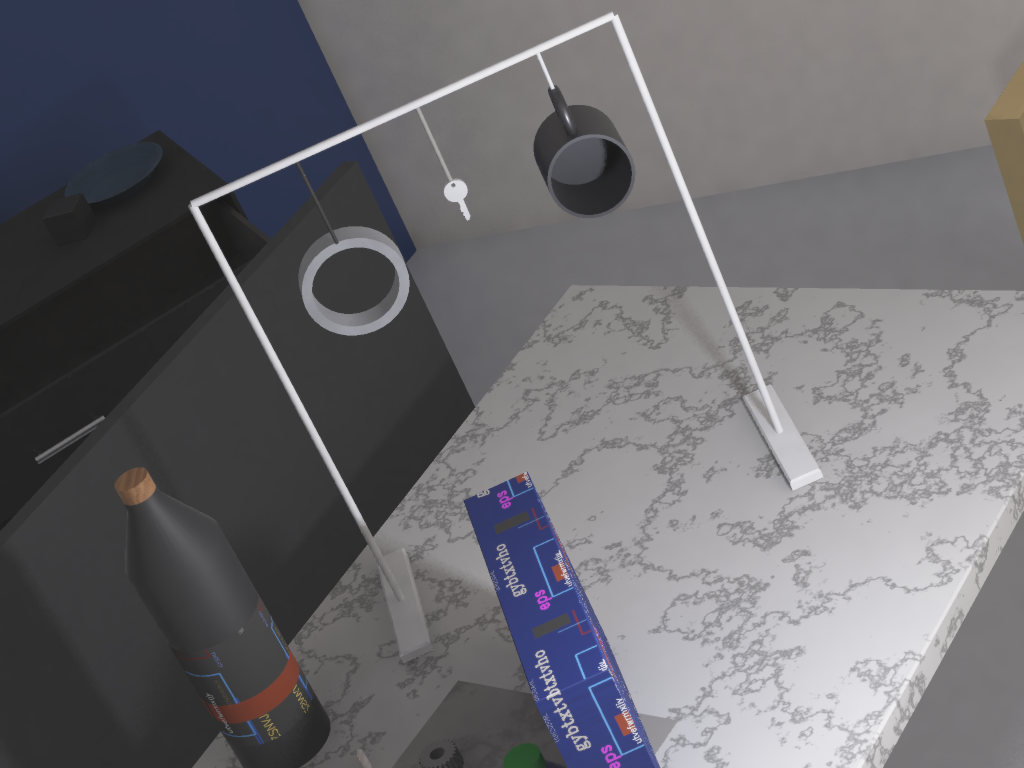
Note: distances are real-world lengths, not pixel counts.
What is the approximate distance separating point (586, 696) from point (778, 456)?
502 millimetres

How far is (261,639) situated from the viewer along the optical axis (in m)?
2.056

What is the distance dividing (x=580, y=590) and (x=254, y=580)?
2.261ft

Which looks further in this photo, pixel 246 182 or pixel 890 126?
pixel 890 126

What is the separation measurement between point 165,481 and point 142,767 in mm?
291

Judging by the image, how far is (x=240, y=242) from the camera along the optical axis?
3.578m

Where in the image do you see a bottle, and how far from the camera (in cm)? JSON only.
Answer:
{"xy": [219, 629], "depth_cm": 202.6}

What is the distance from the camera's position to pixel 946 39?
4.121 m

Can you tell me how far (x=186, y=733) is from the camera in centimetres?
248.9

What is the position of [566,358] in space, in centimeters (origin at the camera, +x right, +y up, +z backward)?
(5.6, 2.6, -248.7)

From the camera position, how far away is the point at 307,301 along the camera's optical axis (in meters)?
2.067

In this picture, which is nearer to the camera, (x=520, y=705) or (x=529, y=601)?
(x=529, y=601)

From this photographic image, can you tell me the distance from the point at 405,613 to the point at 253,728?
0.203m

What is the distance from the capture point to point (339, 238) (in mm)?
2050

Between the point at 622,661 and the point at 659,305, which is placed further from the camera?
the point at 659,305

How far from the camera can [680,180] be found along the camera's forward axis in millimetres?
2074

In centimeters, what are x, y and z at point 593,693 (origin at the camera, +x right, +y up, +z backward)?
(6.0, -22.6, -175.8)

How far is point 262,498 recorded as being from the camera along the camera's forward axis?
8.423 ft
